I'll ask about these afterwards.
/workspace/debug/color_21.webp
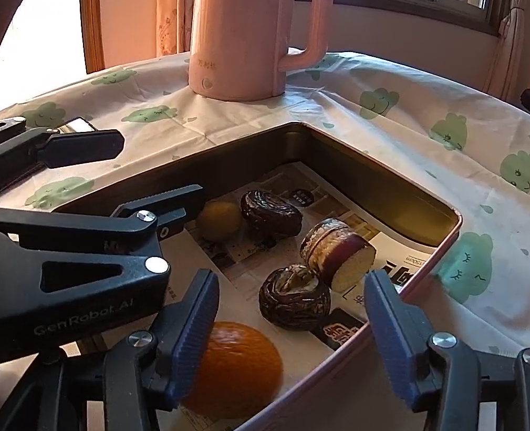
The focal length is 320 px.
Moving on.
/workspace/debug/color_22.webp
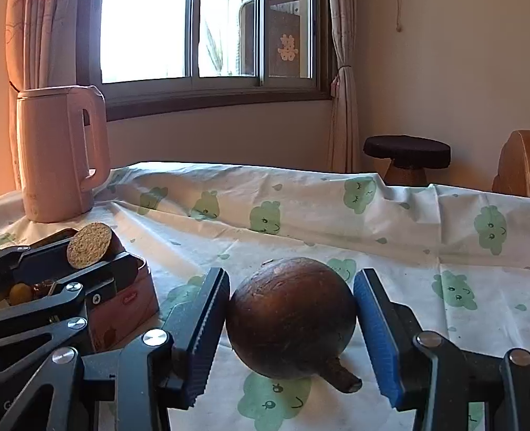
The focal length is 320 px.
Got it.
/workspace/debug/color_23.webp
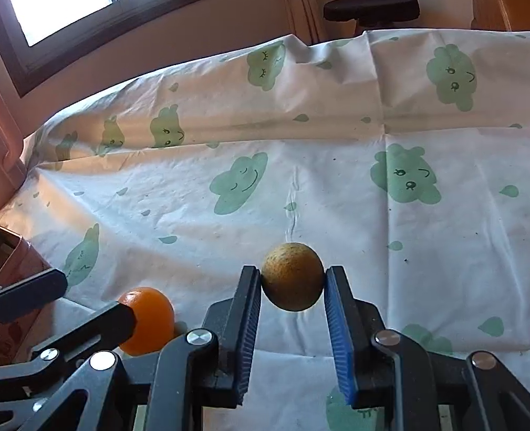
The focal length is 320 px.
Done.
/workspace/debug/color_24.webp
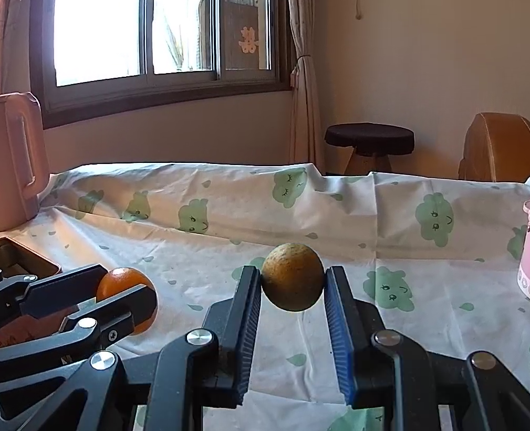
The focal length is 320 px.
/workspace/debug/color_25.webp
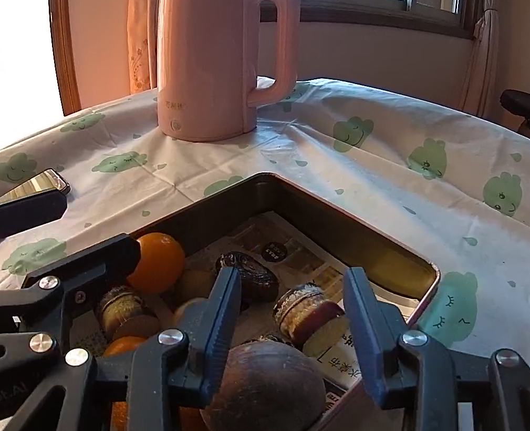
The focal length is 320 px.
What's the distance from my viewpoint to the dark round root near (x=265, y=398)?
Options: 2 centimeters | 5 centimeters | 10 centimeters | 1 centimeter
10 centimeters
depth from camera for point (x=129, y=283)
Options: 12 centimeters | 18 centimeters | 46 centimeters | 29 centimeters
18 centimeters
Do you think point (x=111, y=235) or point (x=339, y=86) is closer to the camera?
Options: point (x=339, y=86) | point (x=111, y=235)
point (x=111, y=235)
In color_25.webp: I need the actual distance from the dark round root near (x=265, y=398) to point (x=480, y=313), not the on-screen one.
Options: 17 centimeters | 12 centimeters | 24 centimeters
17 centimeters
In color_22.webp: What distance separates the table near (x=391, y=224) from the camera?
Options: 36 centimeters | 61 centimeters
36 centimeters
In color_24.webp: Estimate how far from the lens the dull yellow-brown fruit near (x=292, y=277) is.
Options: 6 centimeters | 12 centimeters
12 centimeters
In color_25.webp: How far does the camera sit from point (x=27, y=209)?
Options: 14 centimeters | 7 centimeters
14 centimeters
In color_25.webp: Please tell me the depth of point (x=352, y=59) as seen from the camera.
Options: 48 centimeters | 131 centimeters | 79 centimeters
131 centimeters
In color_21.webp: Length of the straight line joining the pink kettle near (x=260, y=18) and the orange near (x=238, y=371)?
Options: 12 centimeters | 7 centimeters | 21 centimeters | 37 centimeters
37 centimeters
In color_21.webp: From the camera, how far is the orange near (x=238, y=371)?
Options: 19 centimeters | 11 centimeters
11 centimeters
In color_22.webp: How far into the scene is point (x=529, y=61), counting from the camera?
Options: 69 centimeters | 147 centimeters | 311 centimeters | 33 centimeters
147 centimeters
